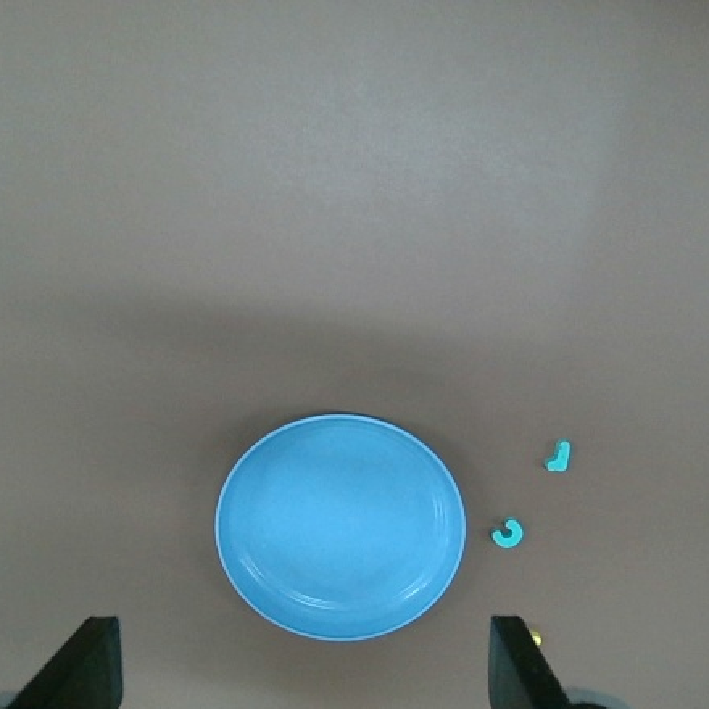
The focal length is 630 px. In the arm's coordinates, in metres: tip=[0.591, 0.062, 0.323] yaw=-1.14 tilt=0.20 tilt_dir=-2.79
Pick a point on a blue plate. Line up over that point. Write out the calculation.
Blue plate: at (339, 511)
Spot straight below the gripper: (339, 353)
Error right in the picture ~ -0.003 m
Error up in the picture ~ -0.131 m
Picture right, in the arm's axes = (cos(yaw), sin(yaw)) = (cos(-1.14), sin(-1.14)) = (0.418, -0.909)
Picture up, in the arm's axes = (-sin(yaw), cos(yaw)) = (0.909, 0.418)
Move = error right * picture right + error up * picture up = -0.003 * (0.418, -0.909) + (-0.131) * (0.909, 0.418) = (-0.120, -0.052) m
New position = tip + move = (0.591, 0.062) + (-0.120, -0.052) = (0.471, 0.010) m
Length of the move = sqrt((-0.120)**2 + (-0.052)**2) = 0.131 m
Lined up to begin with (within 0.02 m)? 0.131 >= 0.02, so no
